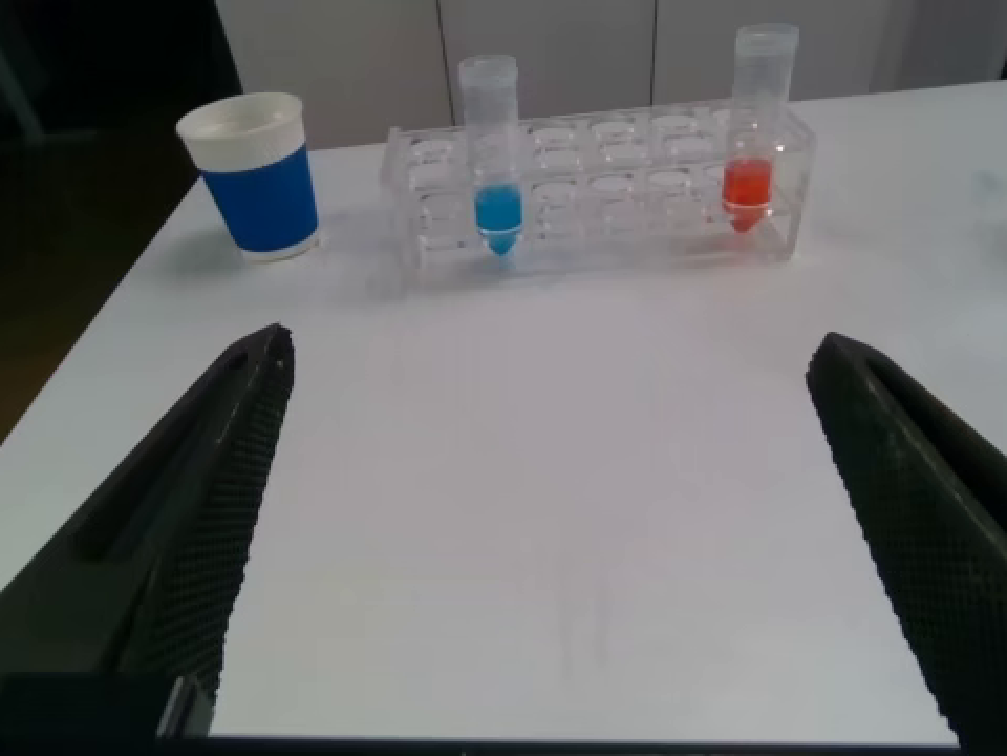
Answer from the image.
[request] Work out how long the blue-and-white paper cup is.
[reply] Around 0.107 m.
